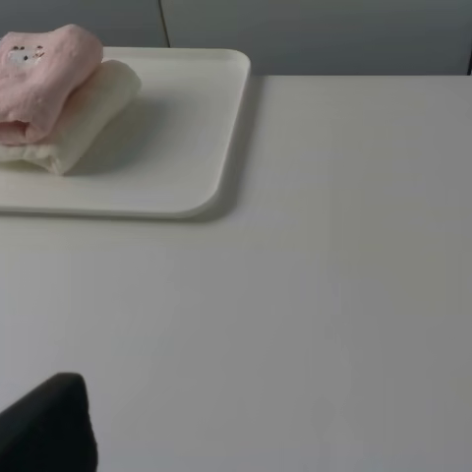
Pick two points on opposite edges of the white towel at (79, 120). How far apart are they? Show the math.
Actual span ~ 13.5 cm
Edges: (22, 159), (139, 80)
Span in pixels = sqrt((139 - 22)**2 + (159 - 80)**2) = 141 px
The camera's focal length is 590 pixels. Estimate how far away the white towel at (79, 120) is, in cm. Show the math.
Depth = focal length * actual span / span in pixels = 590 * 13.5 / 141 = 56.5 cm
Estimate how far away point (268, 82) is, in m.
0.639
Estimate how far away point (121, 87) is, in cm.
56.7
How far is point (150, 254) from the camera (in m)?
0.482
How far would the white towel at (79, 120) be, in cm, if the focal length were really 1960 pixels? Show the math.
Depth = focal length * actual span / span in pixels = 1960 * 13.5 / 141 = 187.7 cm
